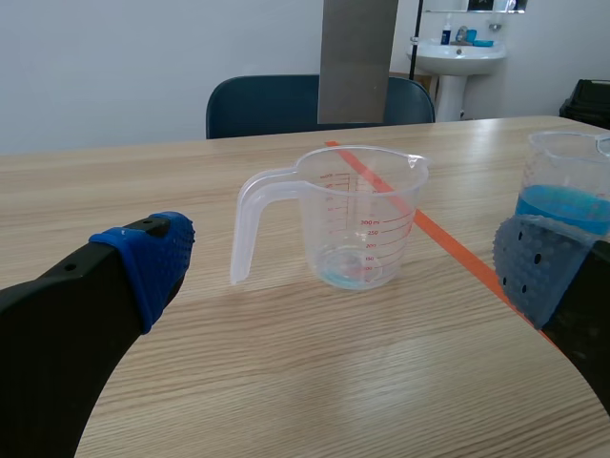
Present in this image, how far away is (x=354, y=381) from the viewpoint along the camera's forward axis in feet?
0.697

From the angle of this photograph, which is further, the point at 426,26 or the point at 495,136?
the point at 426,26

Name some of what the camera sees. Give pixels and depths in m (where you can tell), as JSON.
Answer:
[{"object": "table", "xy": [238, 381], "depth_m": 0.211}, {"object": "plate", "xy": [358, 57]}]

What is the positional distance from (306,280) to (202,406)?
0.407 feet

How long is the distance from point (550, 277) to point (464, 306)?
0.197m

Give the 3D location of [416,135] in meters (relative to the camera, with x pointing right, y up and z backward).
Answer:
(0.184, 0.172, -0.640)

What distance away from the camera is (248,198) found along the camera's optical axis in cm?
24.6

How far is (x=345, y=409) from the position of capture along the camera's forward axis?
0.646ft

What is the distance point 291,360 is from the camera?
225 mm

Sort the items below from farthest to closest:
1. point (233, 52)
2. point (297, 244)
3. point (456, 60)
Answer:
point (456, 60) > point (233, 52) > point (297, 244)

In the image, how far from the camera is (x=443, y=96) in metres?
2.240

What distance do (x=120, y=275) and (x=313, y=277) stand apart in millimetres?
219

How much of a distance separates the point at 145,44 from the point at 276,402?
0.827 metres

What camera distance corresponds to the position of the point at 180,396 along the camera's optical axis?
7.95 inches

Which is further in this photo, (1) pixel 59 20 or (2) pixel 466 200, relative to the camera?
(1) pixel 59 20

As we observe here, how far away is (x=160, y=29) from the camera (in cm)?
77.9

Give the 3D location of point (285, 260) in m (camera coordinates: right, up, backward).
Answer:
(-0.019, -0.020, -0.316)

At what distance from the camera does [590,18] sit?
1963mm
